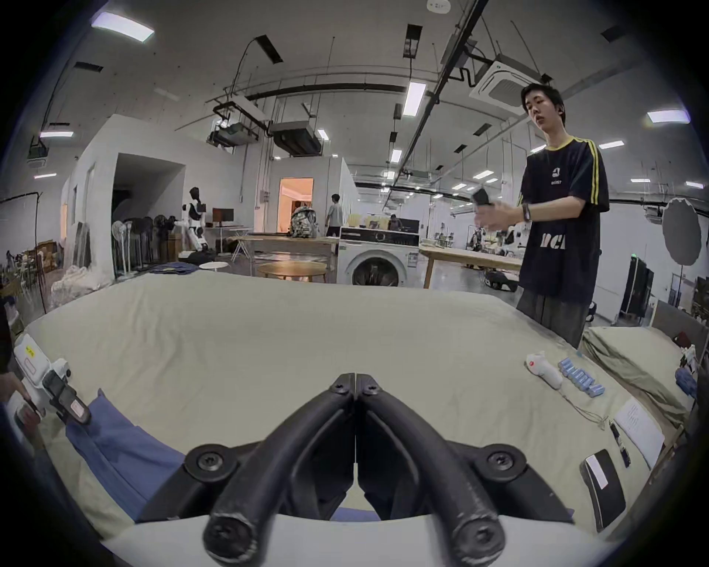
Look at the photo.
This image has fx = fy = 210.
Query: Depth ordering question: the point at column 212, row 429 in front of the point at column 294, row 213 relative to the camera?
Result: Yes
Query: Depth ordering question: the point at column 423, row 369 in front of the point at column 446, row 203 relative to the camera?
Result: Yes
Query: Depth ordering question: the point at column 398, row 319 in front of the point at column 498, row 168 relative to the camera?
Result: Yes
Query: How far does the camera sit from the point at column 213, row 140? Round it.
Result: ~4.1 m
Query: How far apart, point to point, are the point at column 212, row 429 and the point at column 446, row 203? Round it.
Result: ~8.6 m
